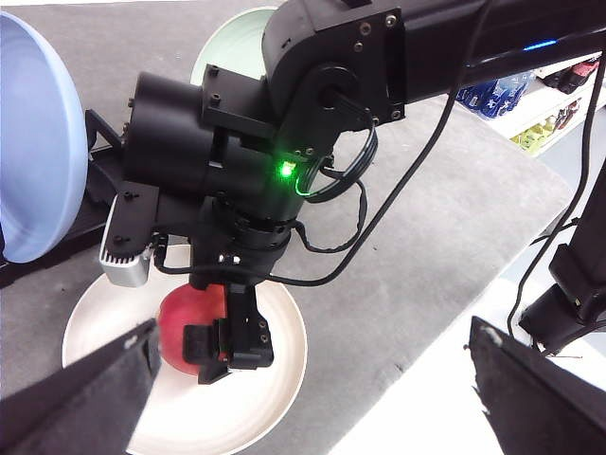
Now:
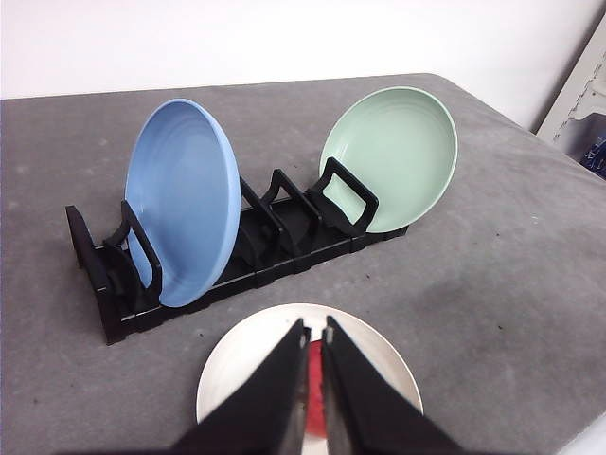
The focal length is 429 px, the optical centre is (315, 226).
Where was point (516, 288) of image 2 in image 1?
[389, 212]
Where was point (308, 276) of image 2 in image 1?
hidden
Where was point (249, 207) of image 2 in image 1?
[109, 145]
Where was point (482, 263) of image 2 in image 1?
[359, 190]
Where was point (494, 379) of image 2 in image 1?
[370, 295]
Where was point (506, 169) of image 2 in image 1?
hidden
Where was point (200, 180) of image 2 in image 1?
[36, 113]
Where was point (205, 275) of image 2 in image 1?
[55, 223]
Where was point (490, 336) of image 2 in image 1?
[366, 257]
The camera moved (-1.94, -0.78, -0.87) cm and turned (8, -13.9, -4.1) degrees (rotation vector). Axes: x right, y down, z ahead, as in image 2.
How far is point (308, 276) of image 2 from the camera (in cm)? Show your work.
Match in image 1: hidden, so can't triangulate
Depth ≈ 52.5 cm
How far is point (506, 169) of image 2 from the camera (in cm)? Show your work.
Match in image 1: hidden, so can't triangulate
Depth ≈ 83.3 cm
